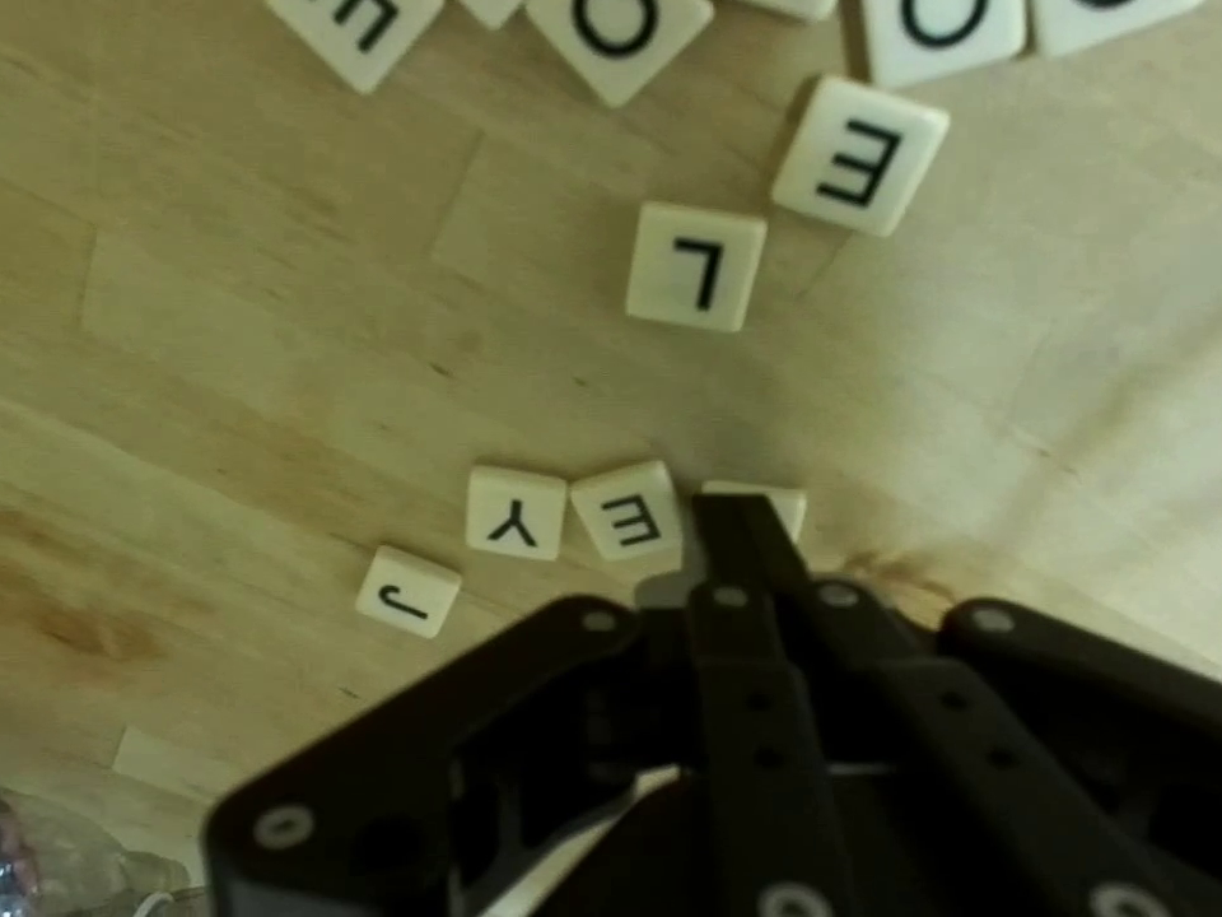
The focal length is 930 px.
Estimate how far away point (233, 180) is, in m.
0.149
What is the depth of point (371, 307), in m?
0.160
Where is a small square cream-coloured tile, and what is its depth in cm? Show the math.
Pixel: (868, 138)
Opposite edges: (798, 130), (920, 183)
Span in pixels = √((920 − 798)² + (183 − 130)²) = 133 px
Real span ≈ 1.9 cm
Distance = focal length × real span / span in pixels = 930 × 1.9 / 133 = 13.3 cm
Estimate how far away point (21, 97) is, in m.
0.146
